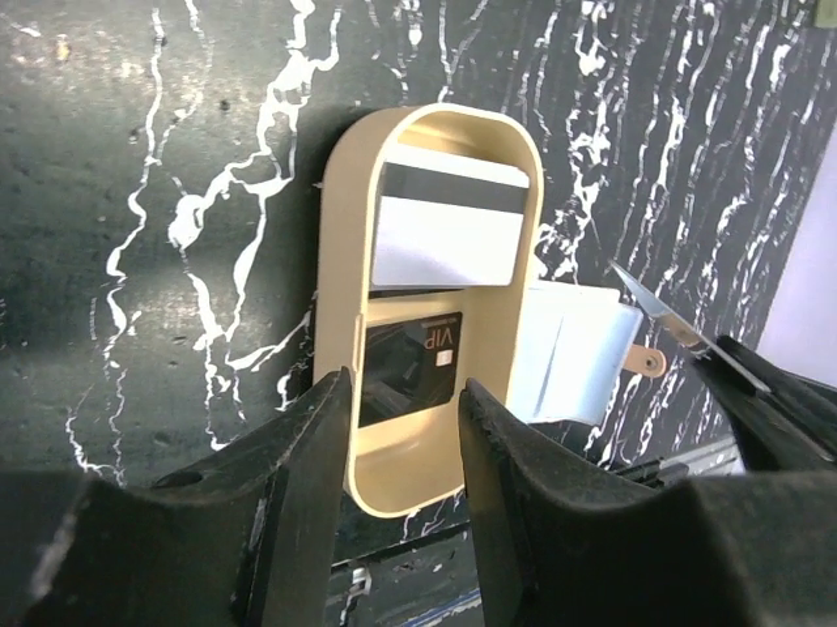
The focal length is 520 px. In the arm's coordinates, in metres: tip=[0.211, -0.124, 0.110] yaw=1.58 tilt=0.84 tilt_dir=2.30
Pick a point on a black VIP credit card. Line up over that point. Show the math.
Black VIP credit card: pixel (411, 359)
Where the gripper would land: (260, 300)
Gap right in the image ≈ 0.075 m
Gap up in the image ≈ -0.046 m
Image right, in the arm's axes = (cos(yaw), sin(yaw)) = (cos(1.58), sin(1.58)) = (-0.009, 1.000)
Image up, in the arm's axes = (-sin(yaw), cos(yaw)) = (-1.000, -0.009)
Move = gap right × image right + gap up × image up = 0.075 × (-0.009, 1.000) + (-0.046) × (-1.000, -0.009) = (0.045, 0.075) m
Goal = tip + move = (0.211, -0.124) + (0.045, 0.075) = (0.256, -0.049) m
Distance to move = √(0.045² + 0.075²) = 0.087 m
Lined up to begin with (within 0.02 m)? 0.087 ≥ 0.02, so no
